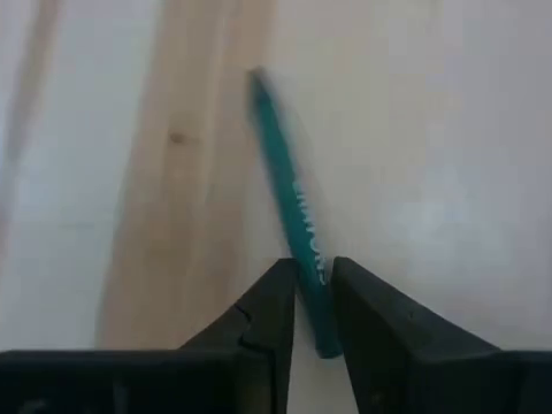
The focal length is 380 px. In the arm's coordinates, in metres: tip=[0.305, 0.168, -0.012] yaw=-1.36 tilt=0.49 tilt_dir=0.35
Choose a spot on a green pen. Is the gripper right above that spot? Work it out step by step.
Green pen: pixel (290, 207)
Where the gripper would land: (315, 273)
Offset right in the image ≈ -0.007 m
Offset up in the image ≈ 0.019 m
Image right, in the arm's axes = (cos(yaw), sin(yaw)) = (cos(-1.36), sin(-1.36)) = (0.209, -0.978)
Image up, in the arm's axes = (-sin(yaw), cos(yaw)) = (0.978, 0.209)
Move = offset right * image right + offset up * image up = -0.007 * (0.209, -0.978) + 0.019 * (0.978, 0.209) = (0.017, 0.011) m
Goal = tip + move = (0.305, 0.168) + (0.017, 0.011) = (0.322, 0.179) m
Distance to move = sqrt(0.017^2 + 0.011^2) = 0.02025 m
Lined up (within 0.02 m)? 0.02025 >= 0.02, so no
